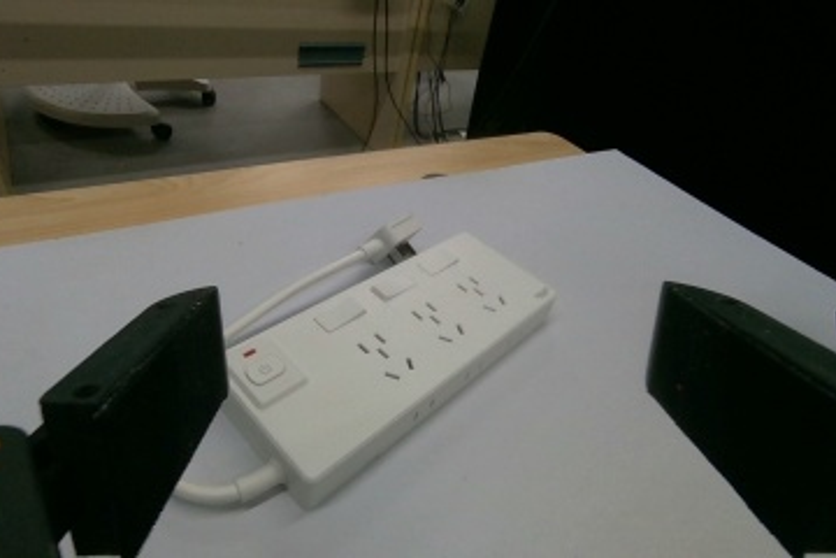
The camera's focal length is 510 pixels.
The 3D distance between the plug at (395, 240) and the power strip at (402, 349) comes to 0.10 m.
From where the picture was taken, the plug is about 0.35 m away.
For the power strip, the width is 0.09 m.
